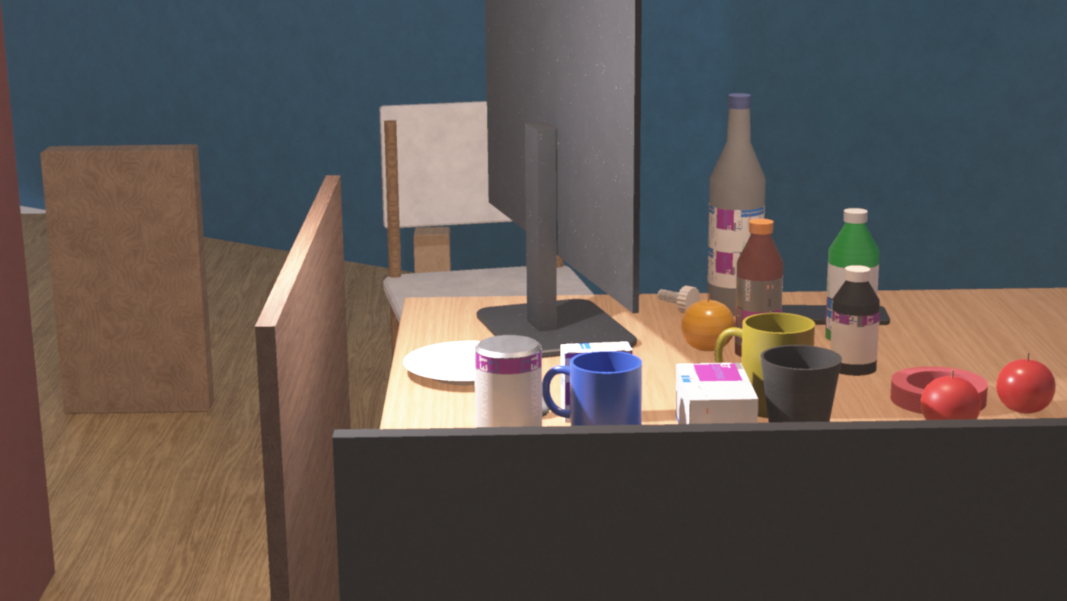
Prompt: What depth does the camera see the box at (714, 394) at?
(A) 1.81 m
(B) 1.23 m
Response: A

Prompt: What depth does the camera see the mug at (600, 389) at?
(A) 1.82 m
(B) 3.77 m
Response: A

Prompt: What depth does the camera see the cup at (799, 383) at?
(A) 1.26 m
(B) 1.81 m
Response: B

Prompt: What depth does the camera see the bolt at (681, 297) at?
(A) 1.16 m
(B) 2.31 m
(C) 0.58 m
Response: B

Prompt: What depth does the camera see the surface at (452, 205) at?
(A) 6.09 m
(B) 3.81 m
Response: B

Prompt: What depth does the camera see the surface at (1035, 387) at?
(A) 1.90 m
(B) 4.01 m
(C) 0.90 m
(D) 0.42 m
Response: A

